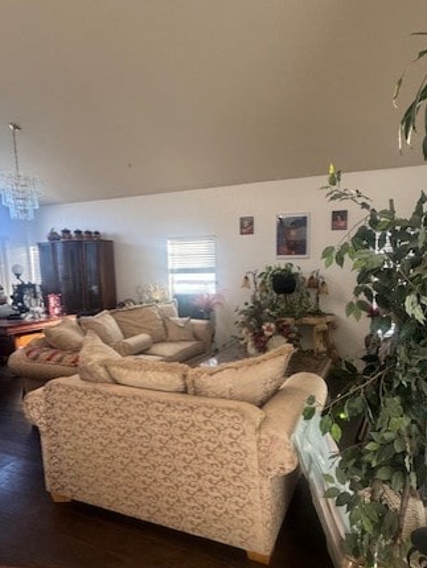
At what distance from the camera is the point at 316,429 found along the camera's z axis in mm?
1931

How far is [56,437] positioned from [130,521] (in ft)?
2.03

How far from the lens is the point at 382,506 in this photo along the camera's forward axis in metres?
1.00

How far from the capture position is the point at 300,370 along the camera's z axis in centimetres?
309

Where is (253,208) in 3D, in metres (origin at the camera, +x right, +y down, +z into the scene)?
(0.59, -1.05, 5.07)

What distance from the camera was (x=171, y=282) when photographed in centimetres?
574

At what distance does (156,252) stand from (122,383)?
13.4ft

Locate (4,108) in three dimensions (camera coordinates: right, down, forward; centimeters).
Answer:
(-226, -190, 435)

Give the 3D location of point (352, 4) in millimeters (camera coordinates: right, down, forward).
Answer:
(943, -1855, 2435)

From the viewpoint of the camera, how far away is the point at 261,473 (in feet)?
4.84

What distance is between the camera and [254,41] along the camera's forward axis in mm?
2921

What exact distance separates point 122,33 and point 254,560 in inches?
147

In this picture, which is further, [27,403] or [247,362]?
[27,403]

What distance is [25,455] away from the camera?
106 inches

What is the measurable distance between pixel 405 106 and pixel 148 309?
344 centimetres

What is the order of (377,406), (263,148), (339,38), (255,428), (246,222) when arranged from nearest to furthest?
1. (377,406)
2. (255,428)
3. (339,38)
4. (263,148)
5. (246,222)

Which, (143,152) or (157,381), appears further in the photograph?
(143,152)

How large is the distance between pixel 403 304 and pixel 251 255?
424cm

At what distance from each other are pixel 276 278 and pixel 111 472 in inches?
120

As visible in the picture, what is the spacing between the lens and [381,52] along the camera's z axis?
107 inches

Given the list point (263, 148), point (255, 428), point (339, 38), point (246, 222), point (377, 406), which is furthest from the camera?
point (246, 222)

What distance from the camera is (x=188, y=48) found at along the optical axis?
10.1 feet

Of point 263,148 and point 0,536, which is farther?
point 263,148
